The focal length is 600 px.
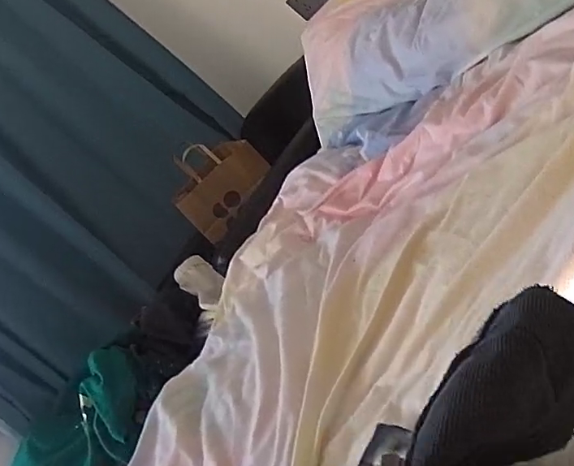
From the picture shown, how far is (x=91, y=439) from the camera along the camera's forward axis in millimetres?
1374

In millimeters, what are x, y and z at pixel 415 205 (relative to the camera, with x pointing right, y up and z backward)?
(121, 27, -570)

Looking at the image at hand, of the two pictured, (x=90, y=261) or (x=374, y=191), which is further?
(x=90, y=261)

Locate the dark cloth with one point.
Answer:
[520,369]

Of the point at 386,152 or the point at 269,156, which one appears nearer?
the point at 386,152

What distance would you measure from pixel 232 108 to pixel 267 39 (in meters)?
0.405

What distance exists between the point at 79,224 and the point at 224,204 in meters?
0.462

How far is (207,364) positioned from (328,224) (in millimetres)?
226

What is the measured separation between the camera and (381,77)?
85.7cm

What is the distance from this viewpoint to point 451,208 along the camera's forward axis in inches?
19.72

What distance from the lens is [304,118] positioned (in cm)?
174.5

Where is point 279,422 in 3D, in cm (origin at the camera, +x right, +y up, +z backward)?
(-0.9, -16.1, -50.4)

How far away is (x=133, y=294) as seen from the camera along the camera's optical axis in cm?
181.7

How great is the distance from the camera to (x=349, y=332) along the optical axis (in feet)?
1.674

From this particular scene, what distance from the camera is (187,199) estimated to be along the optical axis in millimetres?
1763

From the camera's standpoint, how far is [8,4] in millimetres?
1875

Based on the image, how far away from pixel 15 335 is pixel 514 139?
1567mm

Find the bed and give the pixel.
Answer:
(479, 273)

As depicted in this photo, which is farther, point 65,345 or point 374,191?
point 65,345
